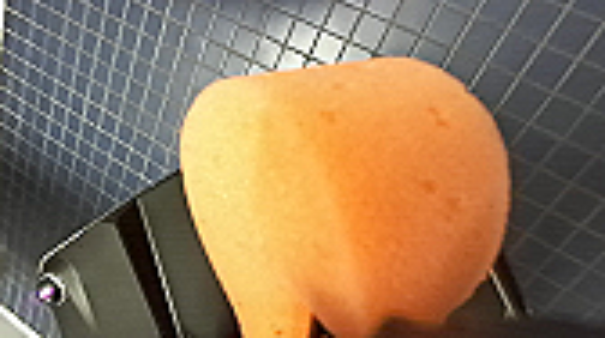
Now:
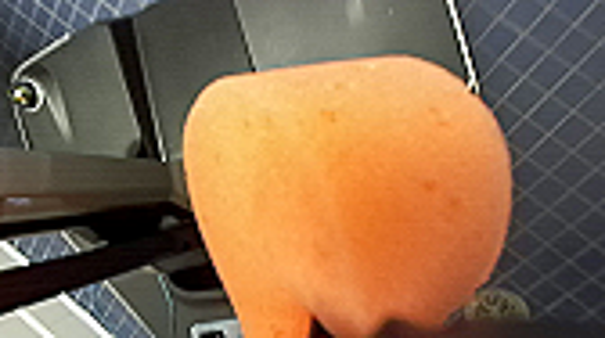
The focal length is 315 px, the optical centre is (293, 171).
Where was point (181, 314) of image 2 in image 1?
out of view
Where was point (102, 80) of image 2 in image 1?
[116, 276]
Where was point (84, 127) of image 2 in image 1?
[106, 318]
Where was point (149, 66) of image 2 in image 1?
[158, 249]
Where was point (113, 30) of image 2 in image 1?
[119, 226]
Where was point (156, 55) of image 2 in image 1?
[164, 239]
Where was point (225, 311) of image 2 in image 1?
out of view
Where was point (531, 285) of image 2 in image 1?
out of view
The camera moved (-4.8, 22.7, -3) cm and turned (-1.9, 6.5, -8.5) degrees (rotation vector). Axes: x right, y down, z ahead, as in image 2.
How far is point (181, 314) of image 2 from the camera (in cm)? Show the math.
Same point in image 1: out of view, so can't triangulate
Depth by eye ~ 46.3 cm
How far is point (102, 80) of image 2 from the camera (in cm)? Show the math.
Same point in image 1: (116, 276)
Lens distortion: small
With the camera's turn undone = (116, 276) rotated by (1.9, -6.5, 8.5) degrees = (53, 240)
Shift in y = 240 - 80 = 160 px
Pixels from centre = 240 - 171 = 69 px
Depth = (focal length * move down - pixels from centre * move ahead) / shift = (315 * 22.7 - 69 * (-3)) / 160 = (7150.5 - (-207)) / 160 = 7357.5 / 160 = 46.0 cm
